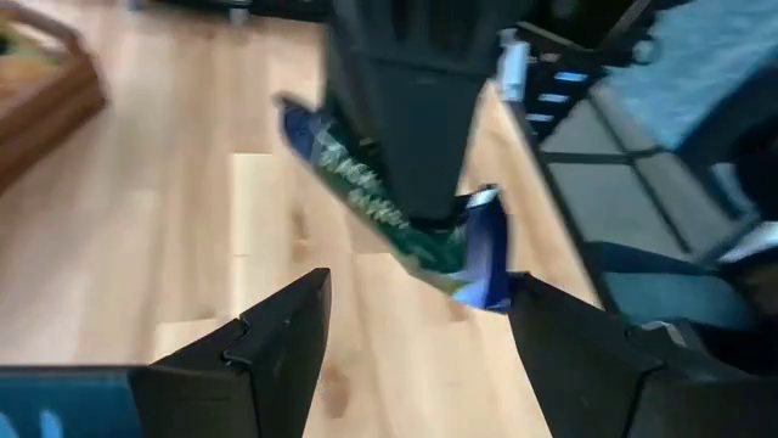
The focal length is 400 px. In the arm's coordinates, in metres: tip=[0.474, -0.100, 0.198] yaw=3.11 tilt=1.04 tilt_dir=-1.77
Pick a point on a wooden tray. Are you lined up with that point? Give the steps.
Wooden tray: pixel (57, 102)
Where the gripper would land if it went straight down: (428, 291)
Gap right in the image ≈ -0.224 m
Gap up in the image ≈ 0.189 m
Image right, in the arm's axes = (cos(yaw), sin(yaw)) = (cos(3.11), sin(3.11)) = (-1.000, 0.032)
Image up, in the arm's axes = (-sin(yaw), cos(yaw)) = (-0.032, -1.000)
Move = gap right · image right + gap up · image up = -0.224 · (-1.000, 0.032) + 0.189 · (-0.032, -1.000) = (0.218, -0.196) m
Target = tip + move = (0.474, -0.100) + (0.218, -0.196) = (0.692, -0.296) m
Distance to move = √(0.218² + (-0.196)²) = 0.293 m
Lined up (within 0.02 m)? 0.293 ≥ 0.02, so no
